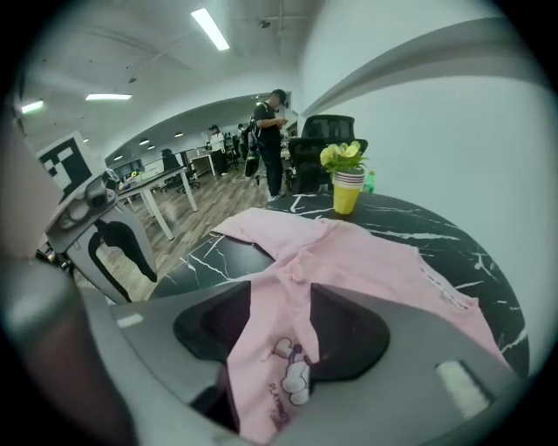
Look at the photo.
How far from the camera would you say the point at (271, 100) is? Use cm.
121.9 cm from the camera.
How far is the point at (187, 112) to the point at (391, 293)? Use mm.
They're about 5424 mm apart.
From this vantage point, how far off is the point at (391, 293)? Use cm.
Roughly 13.6 cm.
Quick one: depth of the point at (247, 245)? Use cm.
25.5 cm.
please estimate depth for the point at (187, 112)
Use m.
2.903 m or so.
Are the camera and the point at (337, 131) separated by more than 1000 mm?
No
